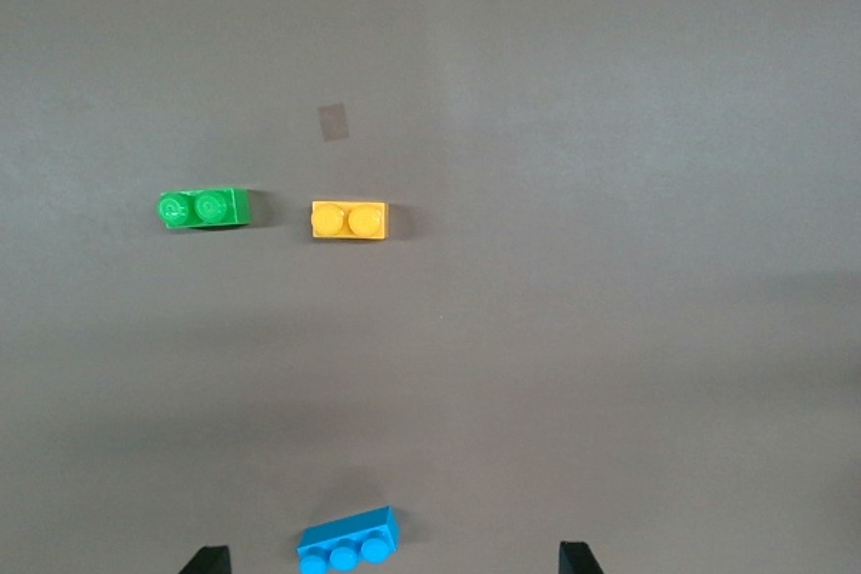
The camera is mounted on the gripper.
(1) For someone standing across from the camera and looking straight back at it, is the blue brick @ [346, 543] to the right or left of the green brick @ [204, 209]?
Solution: left
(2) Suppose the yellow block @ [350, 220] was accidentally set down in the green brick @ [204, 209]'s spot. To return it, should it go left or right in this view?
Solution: right
